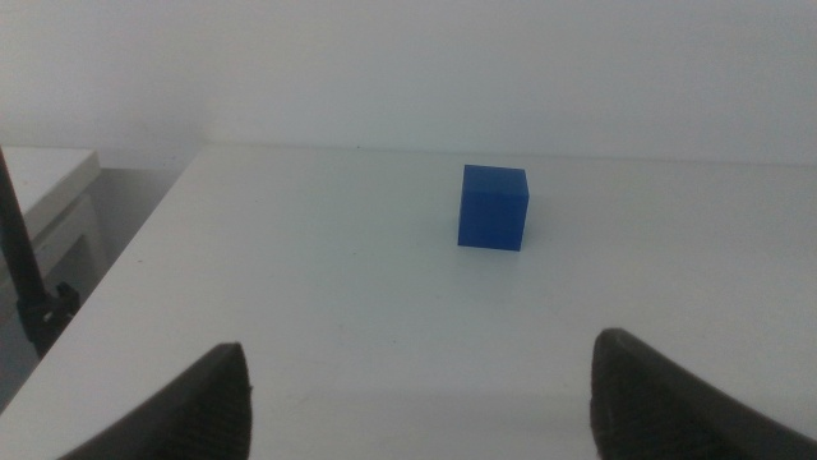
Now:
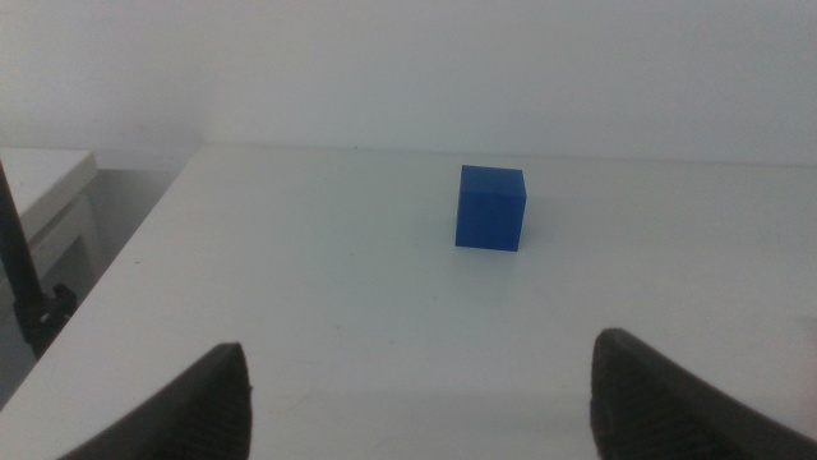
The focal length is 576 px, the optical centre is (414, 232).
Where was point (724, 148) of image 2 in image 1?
[728, 148]
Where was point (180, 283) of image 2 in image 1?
[182, 282]
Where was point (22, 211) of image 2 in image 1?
[25, 210]
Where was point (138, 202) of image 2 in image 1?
[141, 201]
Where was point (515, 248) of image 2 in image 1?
[517, 248]
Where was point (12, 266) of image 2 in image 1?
[14, 265]
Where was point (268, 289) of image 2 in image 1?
[270, 288]
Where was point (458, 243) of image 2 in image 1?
[461, 242]
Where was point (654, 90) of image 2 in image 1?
[657, 89]
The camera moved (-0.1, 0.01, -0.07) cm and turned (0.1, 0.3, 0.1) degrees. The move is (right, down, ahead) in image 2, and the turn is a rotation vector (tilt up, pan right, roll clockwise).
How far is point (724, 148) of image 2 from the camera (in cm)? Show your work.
Same point in image 1: (728, 148)
Lens distortion: small
Without the rotation = (728, 148) rotated by (-0.1, -0.3, -0.1) degrees = (724, 149)
Shift in y = 149 - 148 = 1 px, too small to triangulate
Estimated depth ≈ 63.4 cm
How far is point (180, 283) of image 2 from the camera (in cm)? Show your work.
Same point in image 1: (182, 282)
Lens distortion: small
Without the rotation = (182, 282) rotated by (-0.1, -0.3, -0.1) degrees = (179, 284)
Shift in x = 179 - 180 = -1 px, too small to triangulate
Estimated depth ≈ 42.1 cm
